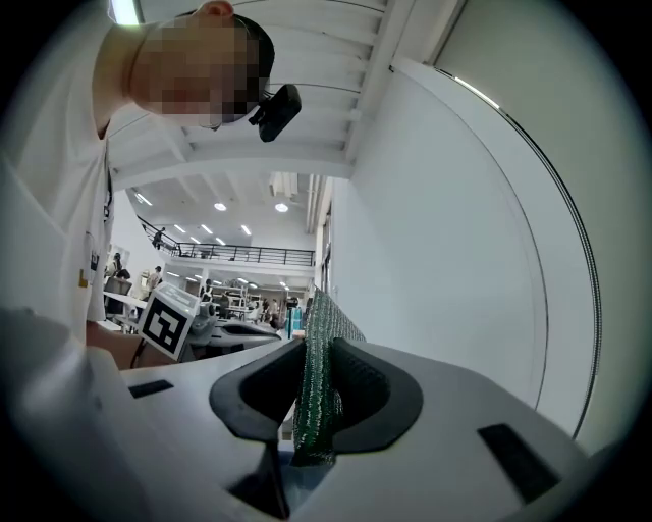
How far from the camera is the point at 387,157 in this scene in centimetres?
81.0

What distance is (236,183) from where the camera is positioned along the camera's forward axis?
438.7 cm

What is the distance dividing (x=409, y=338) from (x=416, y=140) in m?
0.88

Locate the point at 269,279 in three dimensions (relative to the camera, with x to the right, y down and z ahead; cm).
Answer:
(-224.1, 72.3, 605.7)

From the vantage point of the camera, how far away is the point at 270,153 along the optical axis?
4.456 feet

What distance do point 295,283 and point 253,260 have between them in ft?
6.53

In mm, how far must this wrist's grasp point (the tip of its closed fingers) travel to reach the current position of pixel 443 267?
514

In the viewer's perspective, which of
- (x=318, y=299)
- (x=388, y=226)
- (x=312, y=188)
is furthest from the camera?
(x=312, y=188)

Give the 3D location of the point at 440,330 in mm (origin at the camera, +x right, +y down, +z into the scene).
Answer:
(375, 222, 406)

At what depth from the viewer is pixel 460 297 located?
1.156 feet

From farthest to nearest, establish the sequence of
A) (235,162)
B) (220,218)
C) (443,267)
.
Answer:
(220,218)
(235,162)
(443,267)

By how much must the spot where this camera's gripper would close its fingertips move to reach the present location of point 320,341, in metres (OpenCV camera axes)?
(0.004, 0.004, -0.002)

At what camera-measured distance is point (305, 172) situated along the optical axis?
5.039 ft

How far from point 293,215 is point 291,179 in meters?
1.70

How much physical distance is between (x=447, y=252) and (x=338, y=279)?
1.60m

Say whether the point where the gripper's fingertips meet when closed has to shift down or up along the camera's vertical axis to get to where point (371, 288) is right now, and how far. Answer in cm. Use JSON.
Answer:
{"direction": "down", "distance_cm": 11.9}

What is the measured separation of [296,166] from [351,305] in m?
1.50

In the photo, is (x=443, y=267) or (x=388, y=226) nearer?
(x=443, y=267)

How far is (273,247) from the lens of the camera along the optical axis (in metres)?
6.03

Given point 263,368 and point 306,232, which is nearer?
point 263,368

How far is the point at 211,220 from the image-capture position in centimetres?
545.0

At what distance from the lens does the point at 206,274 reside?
5.52 m

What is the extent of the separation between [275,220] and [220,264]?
291.7 cm

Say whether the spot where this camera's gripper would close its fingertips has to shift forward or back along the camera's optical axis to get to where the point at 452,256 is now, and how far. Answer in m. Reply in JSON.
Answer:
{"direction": "forward", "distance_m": 0.291}

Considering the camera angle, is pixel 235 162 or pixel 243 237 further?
pixel 243 237

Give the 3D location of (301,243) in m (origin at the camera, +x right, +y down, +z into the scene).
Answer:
(-0.949, -0.766, 6.152)

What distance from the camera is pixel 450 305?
385 millimetres
